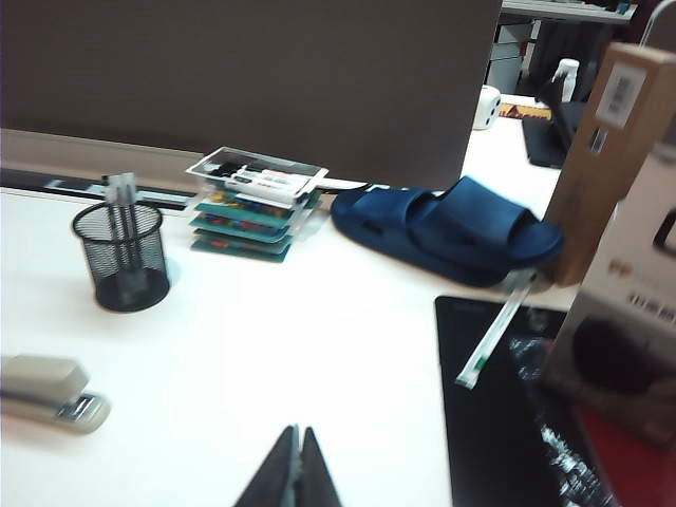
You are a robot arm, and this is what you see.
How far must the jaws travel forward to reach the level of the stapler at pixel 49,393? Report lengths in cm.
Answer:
Ignoring sideways offset, the stapler at pixel 49,393 is ahead of the fingertips along the gripper's axis by 21.0cm.
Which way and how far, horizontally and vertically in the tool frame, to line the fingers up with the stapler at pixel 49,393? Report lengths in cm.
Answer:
The alignment correction needed for the stapler at pixel 49,393 in gripper coordinates is 23.8cm to the left and 22.5cm down.
